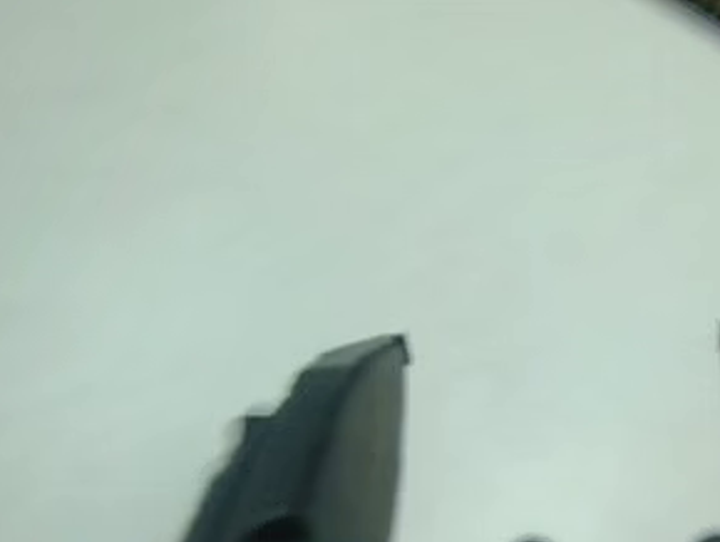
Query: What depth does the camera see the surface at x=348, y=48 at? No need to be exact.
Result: It's about 41 centimeters away.
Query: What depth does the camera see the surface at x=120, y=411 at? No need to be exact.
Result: It's about 24 centimeters away.
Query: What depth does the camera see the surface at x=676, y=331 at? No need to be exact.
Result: It's about 31 centimeters away.
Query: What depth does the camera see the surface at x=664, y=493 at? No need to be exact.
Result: It's about 24 centimeters away.
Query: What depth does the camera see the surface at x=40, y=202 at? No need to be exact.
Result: It's about 29 centimeters away.
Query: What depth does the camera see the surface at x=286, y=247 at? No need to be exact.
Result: It's about 30 centimeters away.
